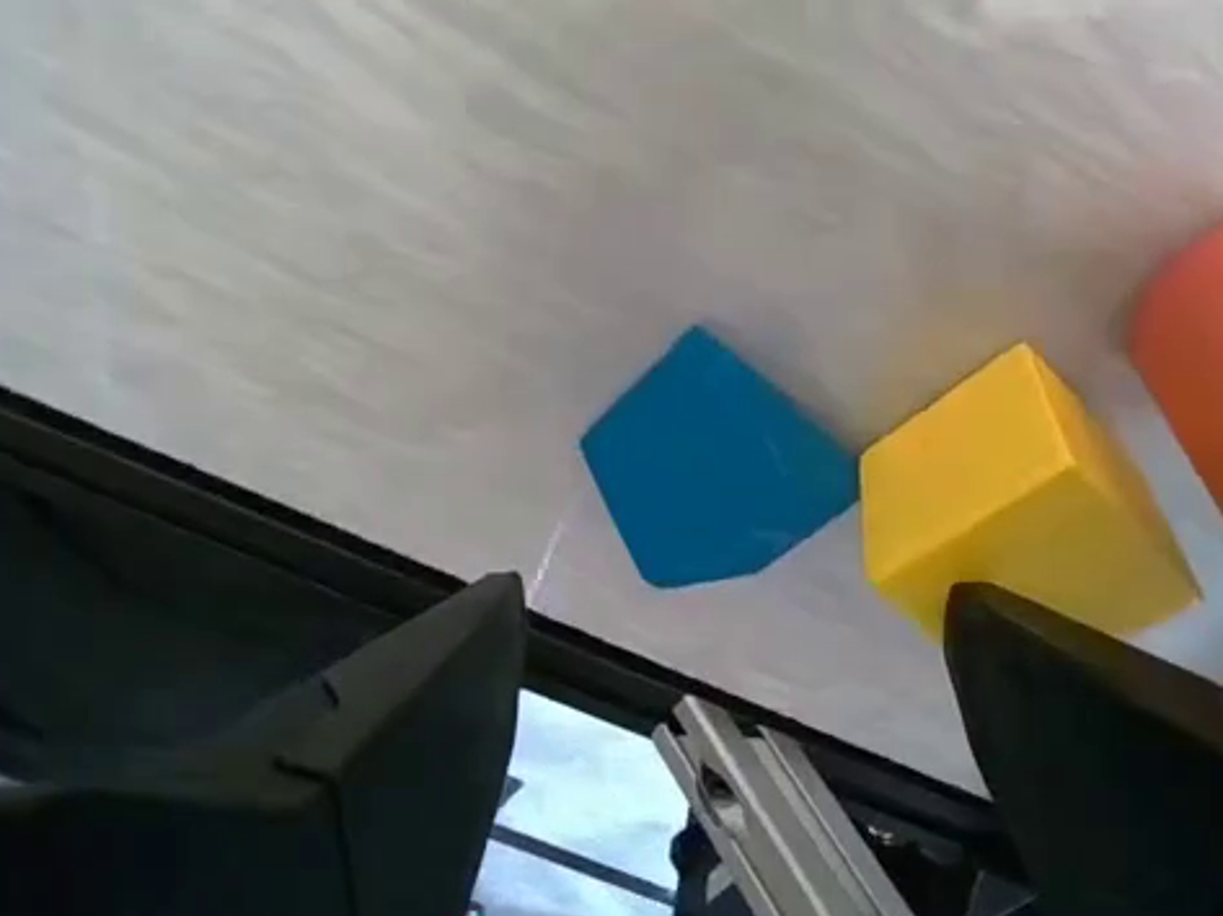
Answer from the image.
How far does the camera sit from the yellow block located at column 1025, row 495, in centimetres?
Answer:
9.1 centimetres, roughly.
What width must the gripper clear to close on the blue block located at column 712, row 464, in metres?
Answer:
Around 0.034 metres across.
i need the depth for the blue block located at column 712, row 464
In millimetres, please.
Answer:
Somewhere near 119 millimetres.
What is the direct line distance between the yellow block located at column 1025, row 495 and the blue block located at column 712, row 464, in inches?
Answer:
The distance is about 1.7 inches.
